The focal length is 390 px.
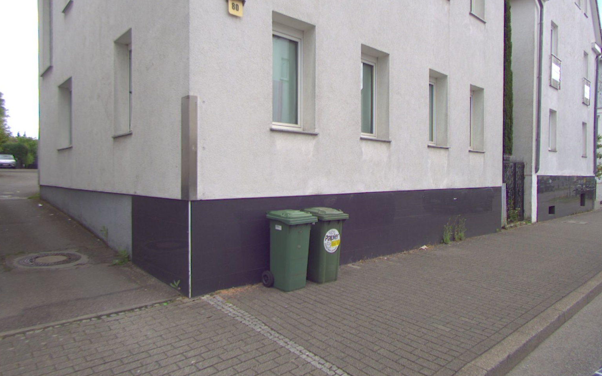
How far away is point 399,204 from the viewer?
22.9 ft

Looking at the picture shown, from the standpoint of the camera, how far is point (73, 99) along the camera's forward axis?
8.09 m

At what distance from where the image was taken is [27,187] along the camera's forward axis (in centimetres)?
1569

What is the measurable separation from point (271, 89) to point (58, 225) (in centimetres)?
535

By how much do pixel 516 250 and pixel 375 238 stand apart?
2.98m

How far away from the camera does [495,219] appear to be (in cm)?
987

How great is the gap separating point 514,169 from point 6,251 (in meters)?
12.3

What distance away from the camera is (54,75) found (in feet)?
31.1

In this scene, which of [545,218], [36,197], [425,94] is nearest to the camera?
[425,94]

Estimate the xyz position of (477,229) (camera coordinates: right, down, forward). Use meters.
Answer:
(4.15, 0.94, 9.18)

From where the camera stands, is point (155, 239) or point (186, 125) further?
point (155, 239)

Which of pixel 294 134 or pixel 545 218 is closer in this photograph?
pixel 294 134

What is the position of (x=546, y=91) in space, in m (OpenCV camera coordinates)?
(8.05, -3.03, 12.76)

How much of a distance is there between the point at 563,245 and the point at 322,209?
6.10 m

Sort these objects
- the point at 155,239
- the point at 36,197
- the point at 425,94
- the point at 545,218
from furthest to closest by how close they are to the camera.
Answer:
the point at 545,218
the point at 36,197
the point at 425,94
the point at 155,239

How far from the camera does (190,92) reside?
4246 millimetres

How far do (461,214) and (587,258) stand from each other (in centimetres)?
234

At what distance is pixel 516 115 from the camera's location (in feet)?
41.2

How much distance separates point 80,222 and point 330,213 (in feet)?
18.7

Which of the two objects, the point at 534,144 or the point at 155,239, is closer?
the point at 155,239

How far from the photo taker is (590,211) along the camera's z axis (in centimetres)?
1626

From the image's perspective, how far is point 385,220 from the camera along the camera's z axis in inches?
264

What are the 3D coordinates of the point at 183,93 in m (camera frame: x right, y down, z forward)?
(-1.34, -1.03, 4.36)
